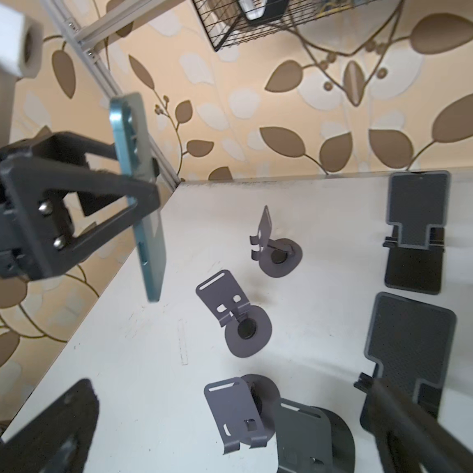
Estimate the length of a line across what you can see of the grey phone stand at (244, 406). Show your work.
Real span ≈ 8.3 cm
Opposite edges: (238, 377), (254, 447)
Apparent span = √((254 − 238)² + (447 − 377)²) = 72 px
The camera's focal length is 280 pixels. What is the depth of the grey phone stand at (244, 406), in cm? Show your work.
Depth = focal length × real span / apparent span = 280 × 8.3 / 72 = 32.3 cm
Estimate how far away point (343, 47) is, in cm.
45.7
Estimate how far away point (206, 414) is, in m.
0.417
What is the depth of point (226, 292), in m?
0.426
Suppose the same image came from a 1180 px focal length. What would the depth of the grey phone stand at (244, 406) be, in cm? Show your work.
Depth = focal length × real span / apparent span = 1180 × 8.3 / 72 = 136.0 cm
